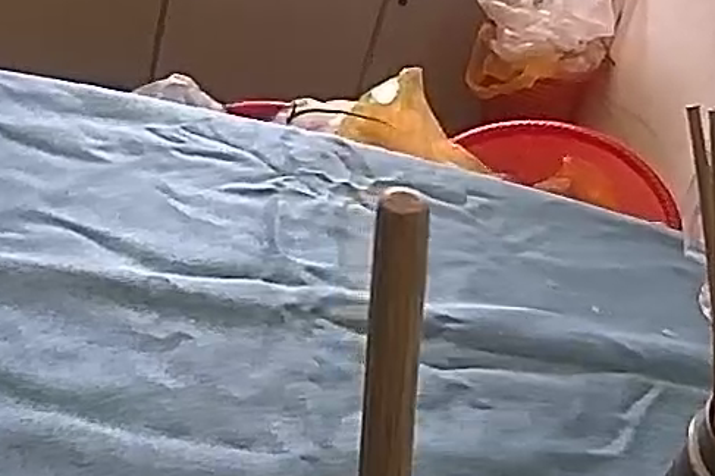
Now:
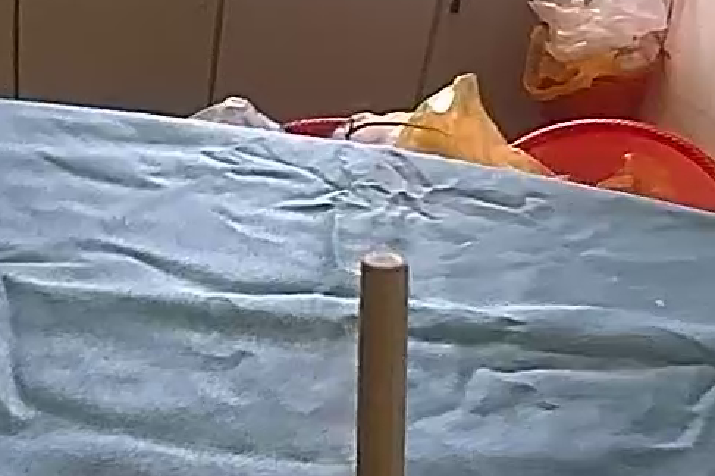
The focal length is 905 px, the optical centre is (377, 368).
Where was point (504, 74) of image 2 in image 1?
[447, 69]
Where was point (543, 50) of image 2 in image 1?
[489, 48]
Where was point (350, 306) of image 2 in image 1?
[289, 294]
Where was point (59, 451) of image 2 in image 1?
out of view
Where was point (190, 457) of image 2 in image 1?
[125, 438]
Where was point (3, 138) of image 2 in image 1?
out of view
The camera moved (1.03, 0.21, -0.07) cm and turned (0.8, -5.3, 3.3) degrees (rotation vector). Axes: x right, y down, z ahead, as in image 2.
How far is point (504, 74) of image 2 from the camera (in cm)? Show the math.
Same point in image 1: (447, 69)
Lens distortion: too large to triangulate
Depth ≈ 152.9 cm
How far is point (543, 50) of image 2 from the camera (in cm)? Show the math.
Same point in image 1: (489, 48)
Lens distortion: too large to triangulate
Depth ≈ 131.4 cm
